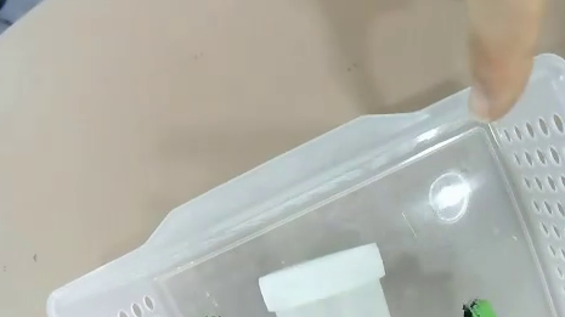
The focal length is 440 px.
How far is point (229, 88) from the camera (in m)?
0.21
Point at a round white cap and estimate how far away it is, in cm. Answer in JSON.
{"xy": [322, 277], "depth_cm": 15.8}
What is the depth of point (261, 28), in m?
0.20
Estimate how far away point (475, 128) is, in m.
0.20
